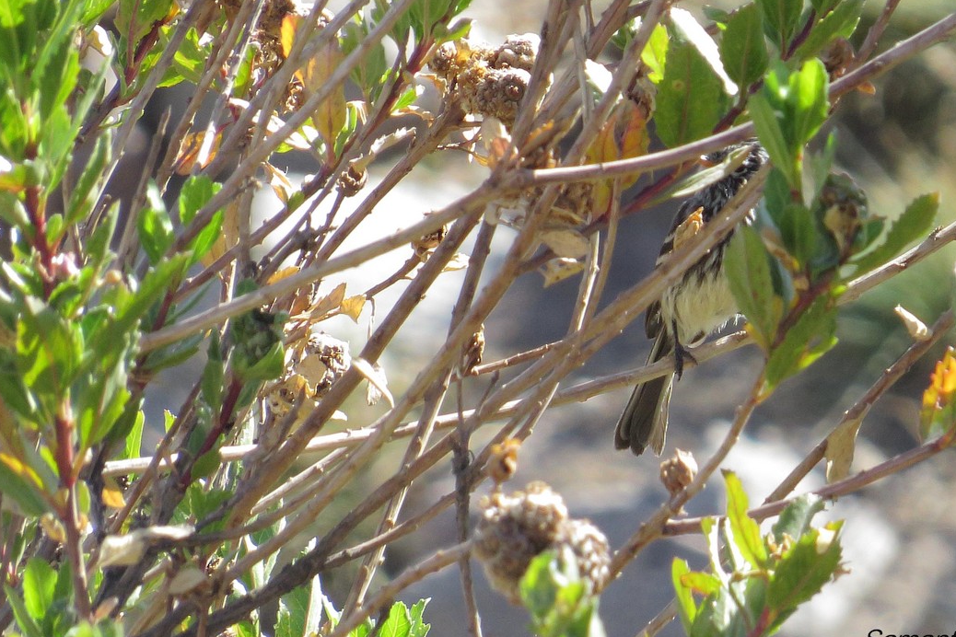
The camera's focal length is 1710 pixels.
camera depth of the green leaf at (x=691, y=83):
59.4 cm.
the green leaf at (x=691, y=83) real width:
2.7 cm.
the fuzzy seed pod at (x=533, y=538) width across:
4.1 cm.
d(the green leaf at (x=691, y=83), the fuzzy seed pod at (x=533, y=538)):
17.4 cm.
